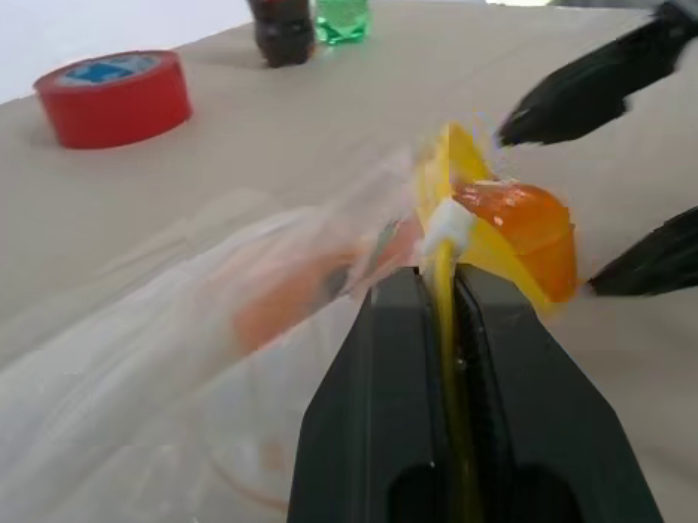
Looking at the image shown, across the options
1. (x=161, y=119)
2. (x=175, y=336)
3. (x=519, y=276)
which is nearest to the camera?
(x=519, y=276)

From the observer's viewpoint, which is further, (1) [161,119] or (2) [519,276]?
(1) [161,119]

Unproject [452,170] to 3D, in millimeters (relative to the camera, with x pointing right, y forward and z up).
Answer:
(25, 137, 21)

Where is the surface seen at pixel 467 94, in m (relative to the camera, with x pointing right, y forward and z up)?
(0.090, 0.437, 0.127)

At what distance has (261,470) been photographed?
0.573 feet

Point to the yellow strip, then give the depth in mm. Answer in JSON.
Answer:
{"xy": [445, 249], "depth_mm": 95}

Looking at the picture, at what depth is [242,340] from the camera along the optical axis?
0.227 meters

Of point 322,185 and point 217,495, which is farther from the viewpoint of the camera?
point 322,185

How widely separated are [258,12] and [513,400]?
0.541 metres

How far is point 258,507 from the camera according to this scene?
16.5 cm

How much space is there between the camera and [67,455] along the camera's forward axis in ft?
0.622

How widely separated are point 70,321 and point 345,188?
0.501 ft

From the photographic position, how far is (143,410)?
0.202m

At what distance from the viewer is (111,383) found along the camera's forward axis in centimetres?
21.7

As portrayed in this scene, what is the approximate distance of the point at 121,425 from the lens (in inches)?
7.77

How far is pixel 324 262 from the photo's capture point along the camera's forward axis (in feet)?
0.872

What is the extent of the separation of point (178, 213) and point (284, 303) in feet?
0.389

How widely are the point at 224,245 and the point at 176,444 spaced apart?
12.5cm
